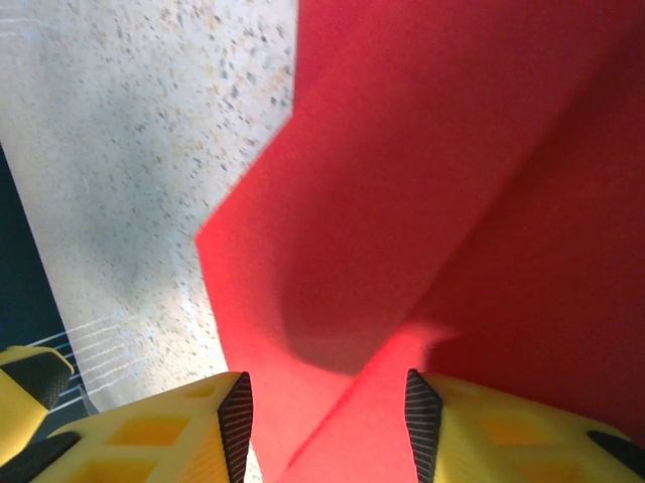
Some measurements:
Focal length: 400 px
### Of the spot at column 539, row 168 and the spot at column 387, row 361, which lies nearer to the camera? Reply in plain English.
For the spot at column 539, row 168 versus the spot at column 387, row 361, closer to the camera is the spot at column 539, row 168.

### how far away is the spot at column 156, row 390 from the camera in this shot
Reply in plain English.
In camera coordinates, the spot at column 156, row 390 has a depth of 29 cm.

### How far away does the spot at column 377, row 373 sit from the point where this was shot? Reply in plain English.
Seen from the camera, the spot at column 377, row 373 lies at a depth of 10 cm.

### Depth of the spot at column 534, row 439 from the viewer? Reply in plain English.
The spot at column 534, row 439 appears at a camera distance of 6 cm.

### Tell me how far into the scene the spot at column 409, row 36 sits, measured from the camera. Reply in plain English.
Relative to the camera, the spot at column 409, row 36 sits at a depth of 7 cm.

